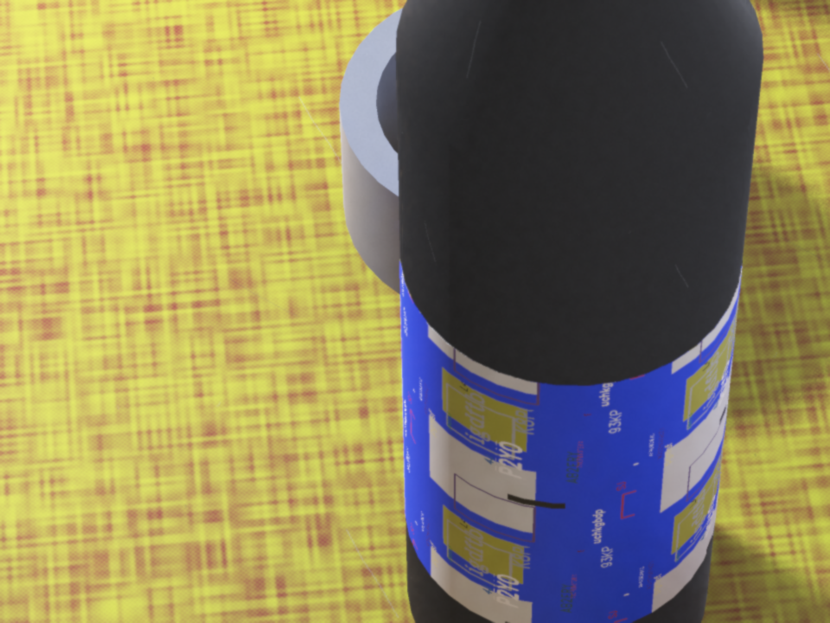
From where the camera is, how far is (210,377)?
104.4cm

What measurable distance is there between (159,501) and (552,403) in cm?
19.9

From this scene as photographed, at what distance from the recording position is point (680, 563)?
0.94m

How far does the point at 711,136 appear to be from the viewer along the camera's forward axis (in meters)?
0.79

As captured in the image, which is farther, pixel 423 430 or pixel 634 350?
pixel 423 430

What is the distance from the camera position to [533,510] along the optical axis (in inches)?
35.13

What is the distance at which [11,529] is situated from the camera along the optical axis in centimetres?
101.0

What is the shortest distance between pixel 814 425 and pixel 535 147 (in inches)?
10.76

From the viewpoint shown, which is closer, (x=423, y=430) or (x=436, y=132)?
(x=436, y=132)

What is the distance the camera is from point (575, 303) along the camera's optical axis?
2.695 feet

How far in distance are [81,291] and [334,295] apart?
0.08 metres

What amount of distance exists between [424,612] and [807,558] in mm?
117

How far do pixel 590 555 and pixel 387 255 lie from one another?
17.6cm

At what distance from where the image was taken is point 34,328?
1.06 metres

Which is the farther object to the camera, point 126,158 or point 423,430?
point 126,158

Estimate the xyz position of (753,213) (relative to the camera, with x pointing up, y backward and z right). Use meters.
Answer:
(0.031, -1.082, 0.108)

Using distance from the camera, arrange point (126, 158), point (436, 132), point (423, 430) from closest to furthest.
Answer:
point (436, 132)
point (423, 430)
point (126, 158)

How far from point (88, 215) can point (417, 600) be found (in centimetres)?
18.9

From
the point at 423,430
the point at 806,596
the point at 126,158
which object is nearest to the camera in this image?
the point at 423,430

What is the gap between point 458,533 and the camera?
0.92 metres

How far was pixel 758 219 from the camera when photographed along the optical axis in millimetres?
1080

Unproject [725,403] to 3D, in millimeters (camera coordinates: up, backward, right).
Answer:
(-25, -906, 83)

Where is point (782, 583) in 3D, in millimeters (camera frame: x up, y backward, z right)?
(-80, -996, 107)
